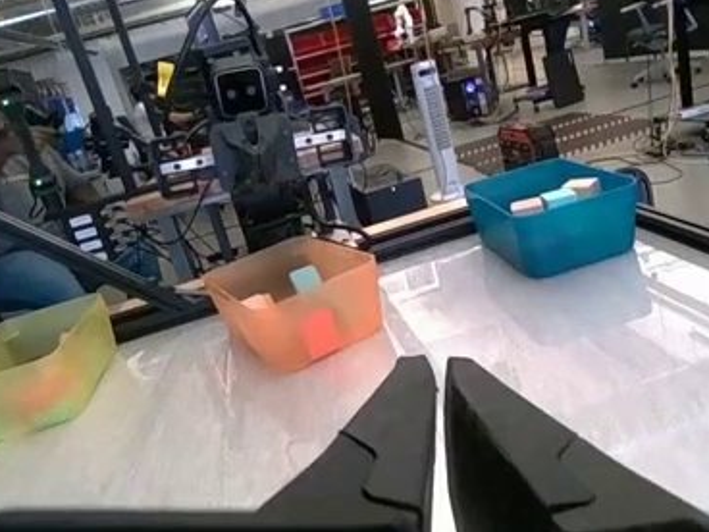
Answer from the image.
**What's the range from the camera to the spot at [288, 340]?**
54.1 centimeters

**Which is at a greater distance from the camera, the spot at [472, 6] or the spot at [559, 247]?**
The spot at [472, 6]

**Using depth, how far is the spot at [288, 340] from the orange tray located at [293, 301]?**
3.5 centimeters

